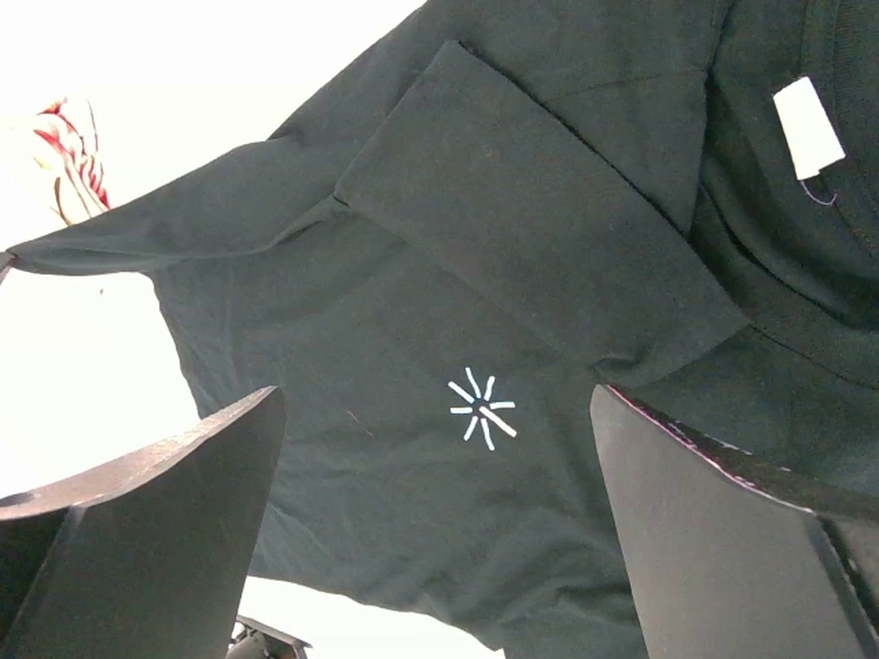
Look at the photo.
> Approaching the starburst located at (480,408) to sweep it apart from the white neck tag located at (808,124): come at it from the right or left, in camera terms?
right
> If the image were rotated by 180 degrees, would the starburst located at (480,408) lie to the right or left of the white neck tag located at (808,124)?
right
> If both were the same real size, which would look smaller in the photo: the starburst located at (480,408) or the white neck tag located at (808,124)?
the starburst
